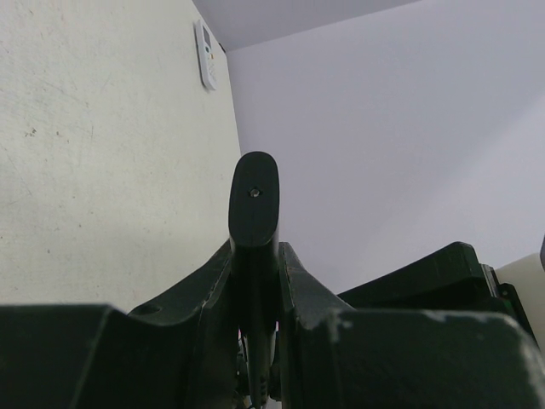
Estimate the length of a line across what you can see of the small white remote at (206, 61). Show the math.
Physical span: about 14.8 cm
Edge pixels: (201, 20), (210, 89)
Span in the image = sqrt((210 - 201)^2 + (89 - 20)^2) = 70 px
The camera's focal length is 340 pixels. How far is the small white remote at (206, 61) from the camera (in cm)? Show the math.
Distance = focal length * physical span / span in the image = 340 * 14.8 / 70 = 71.9 cm
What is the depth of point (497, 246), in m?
0.763
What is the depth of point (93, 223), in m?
0.301
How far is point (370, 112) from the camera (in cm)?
85.4
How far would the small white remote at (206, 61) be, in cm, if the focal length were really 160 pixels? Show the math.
Distance = focal length * physical span / span in the image = 160 * 14.8 / 70 = 33.8 cm
